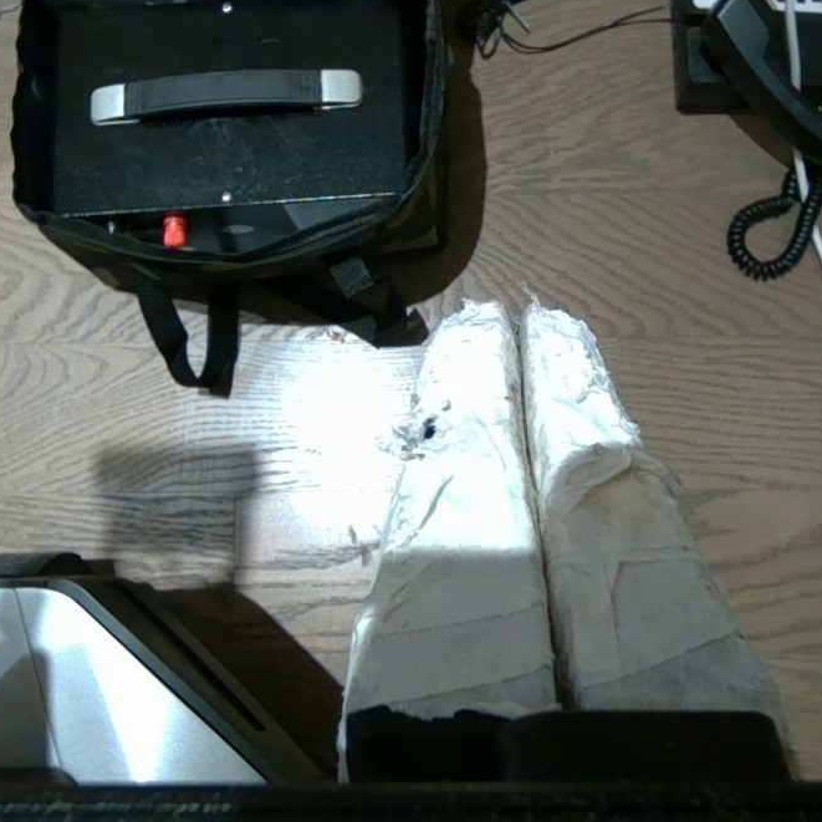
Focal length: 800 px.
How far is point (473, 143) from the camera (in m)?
0.74
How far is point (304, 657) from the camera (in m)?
0.67
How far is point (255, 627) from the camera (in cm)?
67.4
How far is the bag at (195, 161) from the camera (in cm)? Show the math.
Real span ≈ 30.9 cm
Opposite edges: (14, 161), (442, 161)
Apparent span = 442 - 14 = 428 px
Depth = focal length × real span / apparent span = 800 × 30.9 / 428 = 57.8 cm
